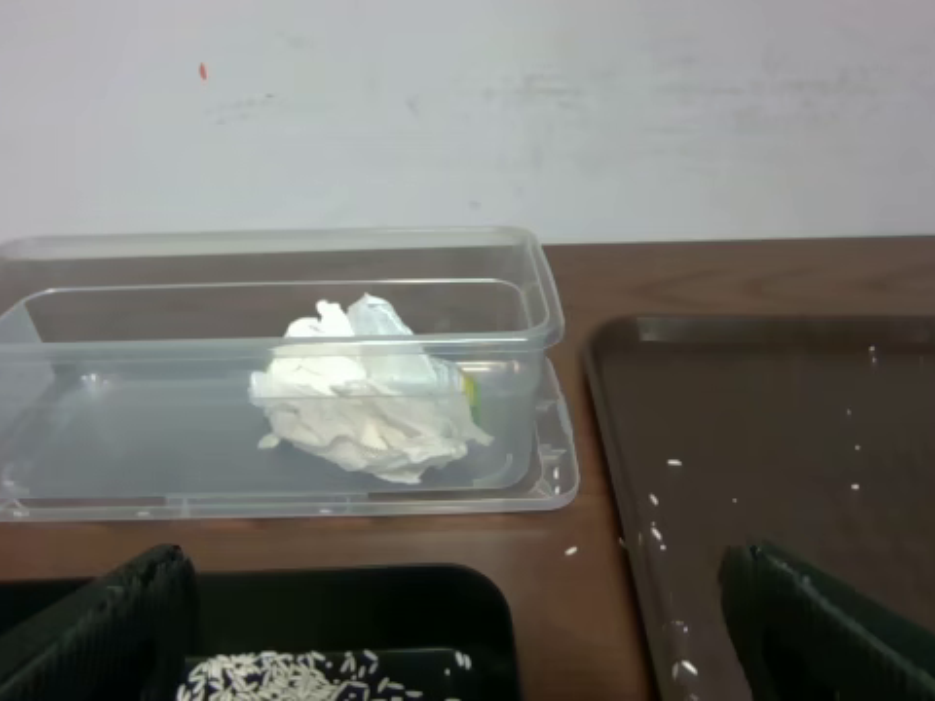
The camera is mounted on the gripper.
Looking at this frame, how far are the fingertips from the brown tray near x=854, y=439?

~0.351 meters

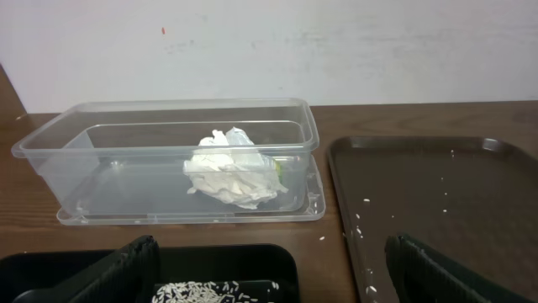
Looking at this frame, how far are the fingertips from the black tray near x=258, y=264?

~0.171 meters

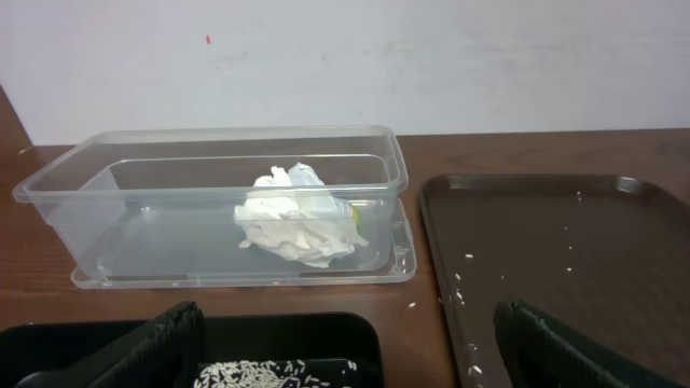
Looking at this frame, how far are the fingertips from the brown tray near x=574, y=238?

~0.362 meters

